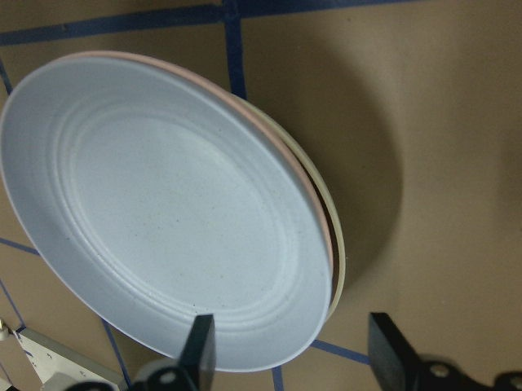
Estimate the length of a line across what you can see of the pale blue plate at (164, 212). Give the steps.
Physical size ≈ 21.6 cm
Edges: (9, 96), (329, 316)
Size in the image = sqrt((329 - 9)^2 + (316 - 96)^2) = 388 px
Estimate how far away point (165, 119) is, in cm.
21.4
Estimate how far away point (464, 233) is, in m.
0.20
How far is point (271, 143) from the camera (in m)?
0.17
